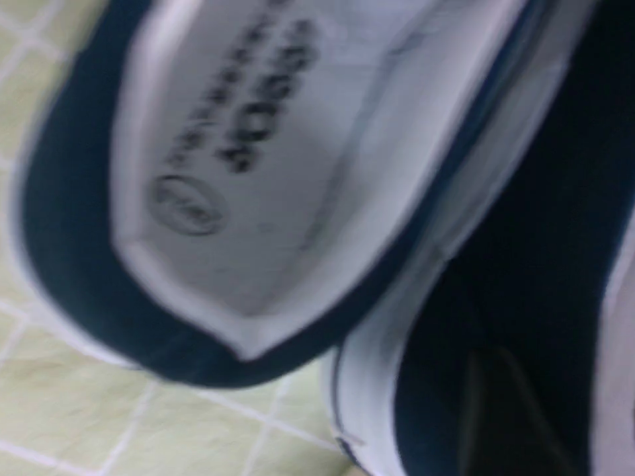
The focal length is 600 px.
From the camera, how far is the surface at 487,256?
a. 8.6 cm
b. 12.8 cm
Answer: b
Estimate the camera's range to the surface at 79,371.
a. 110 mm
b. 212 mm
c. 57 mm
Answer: b
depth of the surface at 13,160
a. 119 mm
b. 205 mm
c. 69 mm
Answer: b
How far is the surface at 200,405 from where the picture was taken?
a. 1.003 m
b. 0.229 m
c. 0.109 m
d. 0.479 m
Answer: b
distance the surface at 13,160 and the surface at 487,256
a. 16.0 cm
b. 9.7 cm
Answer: a
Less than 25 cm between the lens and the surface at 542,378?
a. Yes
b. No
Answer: a
